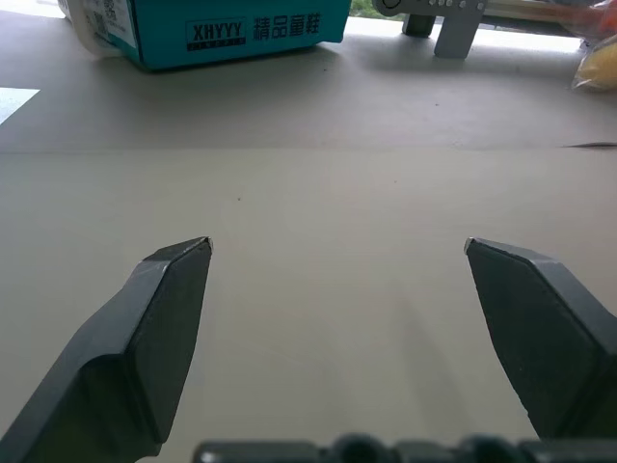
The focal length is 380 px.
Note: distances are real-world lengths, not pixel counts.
Please determine how far apart the point at [420, 80] and the point at [290, 46] are. 13.4 cm
camera to the point at [49, 93] distance pls 26.8 cm
Which is the more distant of the point at [306, 285] and the point at [290, 46]? the point at [290, 46]
What is the distance between the camera and the point at [138, 334]? 6.2 cm
Would you say the point at [96, 55] is behind the point at [145, 432], depth-wise, from the camera's view? Answer yes or no. yes
